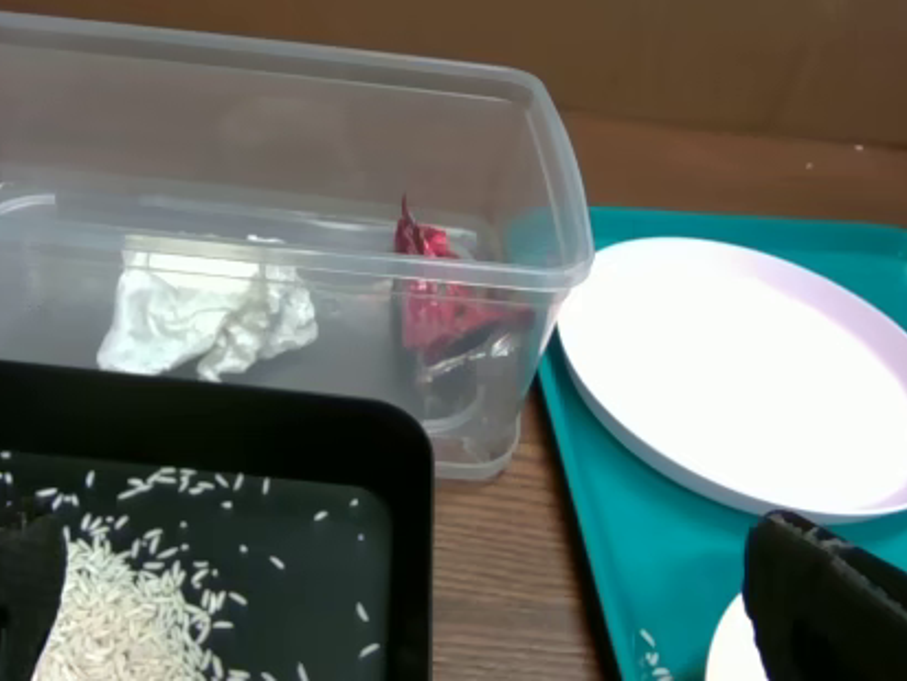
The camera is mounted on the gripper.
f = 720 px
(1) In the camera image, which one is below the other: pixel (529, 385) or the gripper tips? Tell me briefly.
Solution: The gripper tips appear below pixel (529, 385) in the camera image.
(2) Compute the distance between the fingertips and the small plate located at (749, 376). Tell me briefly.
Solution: About 30.9 centimetres straight-line.
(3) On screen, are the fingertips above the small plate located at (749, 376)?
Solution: No.
